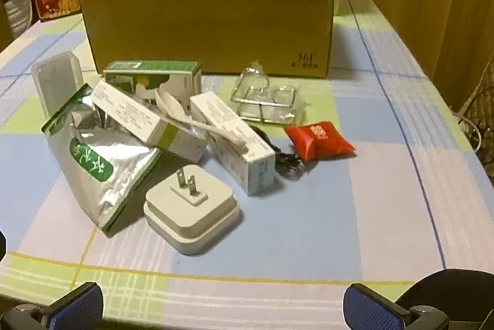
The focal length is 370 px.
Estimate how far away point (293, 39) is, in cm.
43.6
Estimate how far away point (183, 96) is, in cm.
42.3
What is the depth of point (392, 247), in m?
0.28
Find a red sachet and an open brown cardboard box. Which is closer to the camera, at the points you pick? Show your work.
Red sachet: pixel (317, 140), depth ~ 34.6 cm
Open brown cardboard box: pixel (209, 19), depth ~ 43.1 cm
Depths: 34.6 < 43.1
Closer to the camera: red sachet
